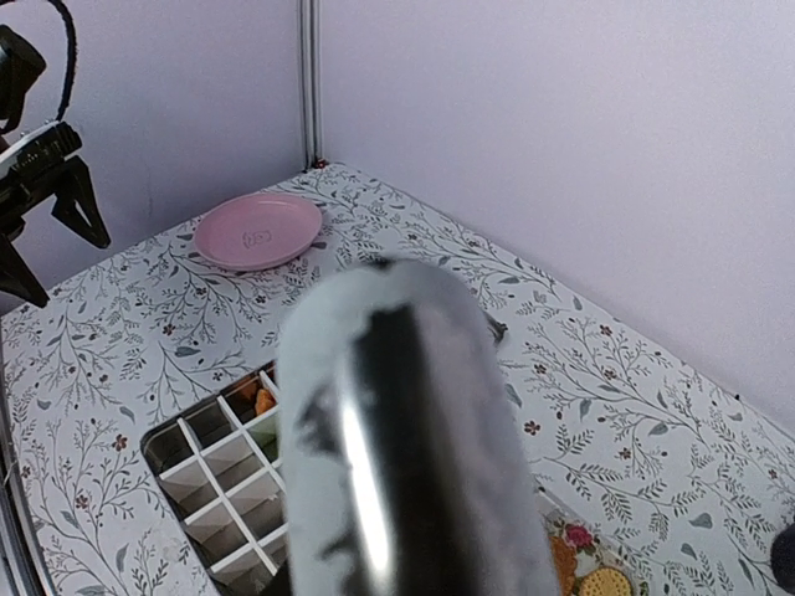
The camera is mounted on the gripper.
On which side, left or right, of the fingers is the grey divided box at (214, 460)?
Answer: left
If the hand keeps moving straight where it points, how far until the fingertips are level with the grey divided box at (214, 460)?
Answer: around 16.7 centimetres
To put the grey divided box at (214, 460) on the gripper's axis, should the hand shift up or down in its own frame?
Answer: down
